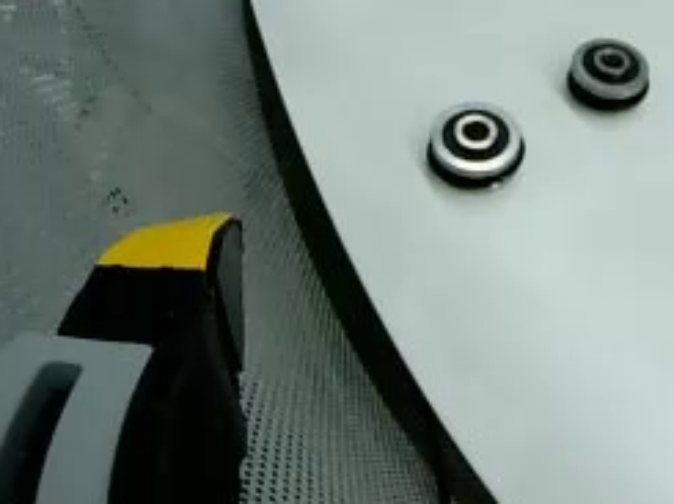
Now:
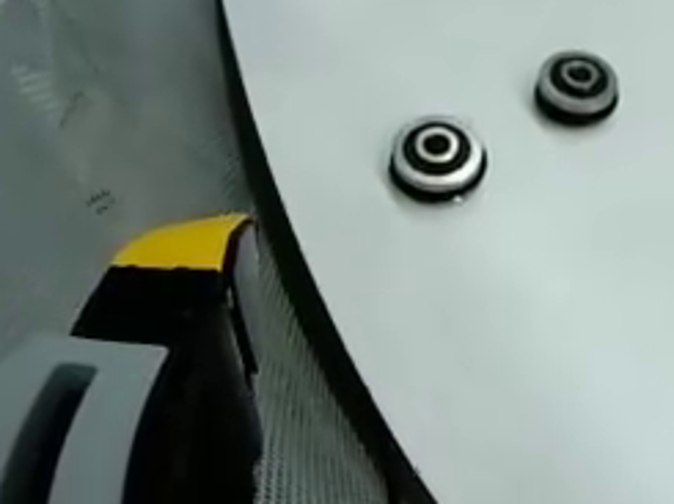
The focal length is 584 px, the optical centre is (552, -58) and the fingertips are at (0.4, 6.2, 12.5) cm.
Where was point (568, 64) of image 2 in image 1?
[600, 51]
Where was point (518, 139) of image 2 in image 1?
[554, 125]
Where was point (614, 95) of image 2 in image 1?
[645, 81]
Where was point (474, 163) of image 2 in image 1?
[512, 150]
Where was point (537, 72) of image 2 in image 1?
[570, 60]
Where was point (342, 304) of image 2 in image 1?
[383, 292]
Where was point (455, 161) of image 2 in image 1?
[493, 147]
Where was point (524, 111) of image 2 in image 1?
[558, 98]
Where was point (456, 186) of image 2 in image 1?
[494, 173]
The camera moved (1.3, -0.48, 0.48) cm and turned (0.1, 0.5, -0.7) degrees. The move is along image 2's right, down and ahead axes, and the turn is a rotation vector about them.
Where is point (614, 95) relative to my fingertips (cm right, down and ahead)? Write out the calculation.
Match in image 1: (645, 81)
Lens distortion: small
With the camera's turn undone = (645, 81) rotated by (-0.1, -0.5, 0.7) degrees = (638, 83)
Shift in x = 638 - 614 = 24 px
Pixels from centre = 638 - 552 = 86 px
Depth = (focal length · move right - pixels from centre · move ahead) / shift = (584 · 1.3 - 86 · 0.48) / 24 = (759.2 - 41.28) / 24 = 717.92 / 24 = 29.9 cm
Right of the camera ≈ 3.3 cm
Down from the camera ≈ 8.0 cm
From the fingertips = (right, down, depth) - fingertips = (3.3, 8.0, 29.9) - (0.4, 6.2, 12.5) = (2.9, 1.8, 17.4) cm
Would the fingertips close on that exact spot? no
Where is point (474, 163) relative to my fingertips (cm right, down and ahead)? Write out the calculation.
Match in image 1: (512, 150)
Lens distortion: too large to triangulate
Depth ≈ 24.4 cm
Right of the camera ≈ -3.4 cm
Down from the camera ≈ 9.8 cm
From the fingertips = (right, down, depth) - fingertips = (-3.4, 9.8, 24.4) - (0.4, 6.2, 12.5) = (-3.8, 3.6, 11.9) cm
Would the fingertips close on that exact spot? no
